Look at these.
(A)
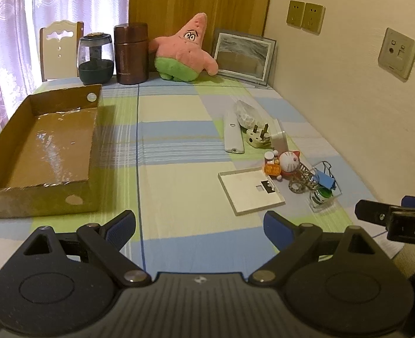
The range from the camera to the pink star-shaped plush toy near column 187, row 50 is 0.589 m.
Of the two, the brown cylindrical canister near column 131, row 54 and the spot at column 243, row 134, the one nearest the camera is the spot at column 243, row 134.
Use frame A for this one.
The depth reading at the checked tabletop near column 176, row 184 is 0.351 m.
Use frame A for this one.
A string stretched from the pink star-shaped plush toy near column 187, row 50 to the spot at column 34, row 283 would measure 0.669 m.
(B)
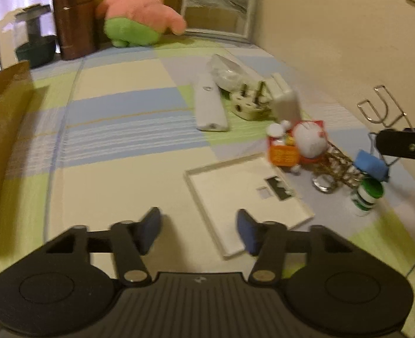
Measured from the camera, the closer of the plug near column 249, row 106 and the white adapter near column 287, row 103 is the white adapter.
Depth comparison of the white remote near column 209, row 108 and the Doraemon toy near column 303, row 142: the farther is the white remote.
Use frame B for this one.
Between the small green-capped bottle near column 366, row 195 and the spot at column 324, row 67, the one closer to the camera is the small green-capped bottle near column 366, row 195.
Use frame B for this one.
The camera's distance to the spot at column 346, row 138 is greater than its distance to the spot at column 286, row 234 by 0.184 m.
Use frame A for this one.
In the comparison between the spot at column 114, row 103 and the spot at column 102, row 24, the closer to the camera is the spot at column 114, row 103.
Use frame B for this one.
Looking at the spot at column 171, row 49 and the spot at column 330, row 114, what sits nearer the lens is the spot at column 330, row 114.
